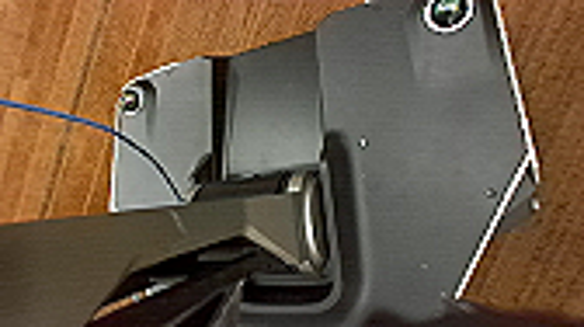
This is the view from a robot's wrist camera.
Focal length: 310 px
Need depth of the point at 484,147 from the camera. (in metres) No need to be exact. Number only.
0.37
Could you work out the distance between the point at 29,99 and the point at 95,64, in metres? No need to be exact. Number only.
0.33
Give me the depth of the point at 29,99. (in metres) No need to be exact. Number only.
1.13
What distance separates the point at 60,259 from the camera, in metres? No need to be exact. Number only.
0.14
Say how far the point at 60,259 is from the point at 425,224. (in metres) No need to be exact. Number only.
0.35
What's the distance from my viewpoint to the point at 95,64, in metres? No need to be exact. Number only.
1.04
